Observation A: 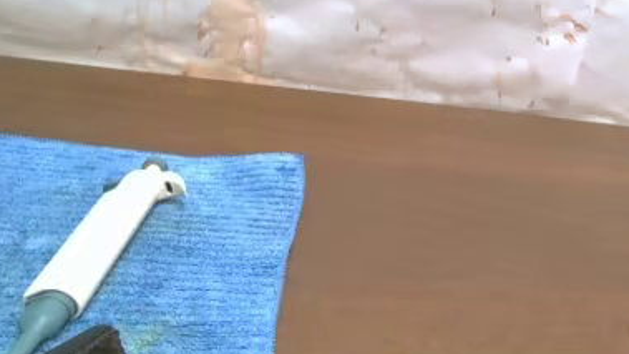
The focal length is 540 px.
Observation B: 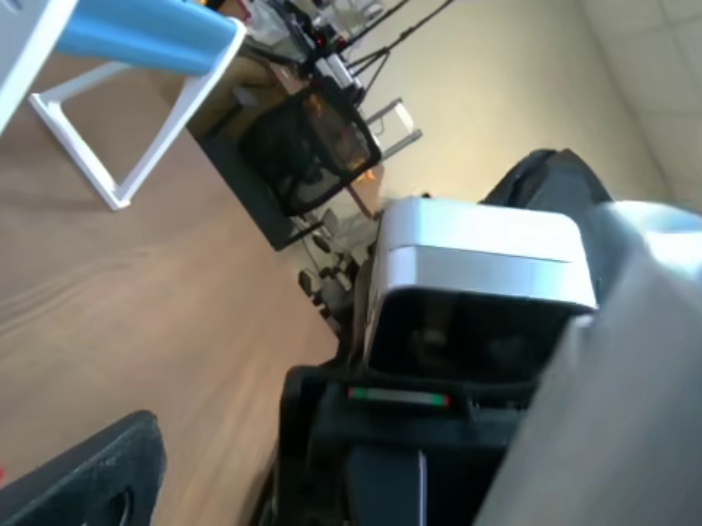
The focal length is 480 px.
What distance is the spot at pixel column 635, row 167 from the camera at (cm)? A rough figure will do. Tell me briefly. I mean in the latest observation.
428cm from the camera.
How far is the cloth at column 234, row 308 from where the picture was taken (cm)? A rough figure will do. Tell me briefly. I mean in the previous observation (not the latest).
Close to 33cm.
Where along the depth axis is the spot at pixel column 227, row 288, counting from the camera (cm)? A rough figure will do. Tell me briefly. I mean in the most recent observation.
Depth: 78cm.
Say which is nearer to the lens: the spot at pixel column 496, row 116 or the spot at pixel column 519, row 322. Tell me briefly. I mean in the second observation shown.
The spot at pixel column 519, row 322, it seems.
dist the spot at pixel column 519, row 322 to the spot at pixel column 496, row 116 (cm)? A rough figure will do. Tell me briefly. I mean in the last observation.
Somewhere around 437cm.
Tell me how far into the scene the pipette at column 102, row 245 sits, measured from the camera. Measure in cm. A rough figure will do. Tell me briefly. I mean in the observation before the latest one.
34cm, roughly.
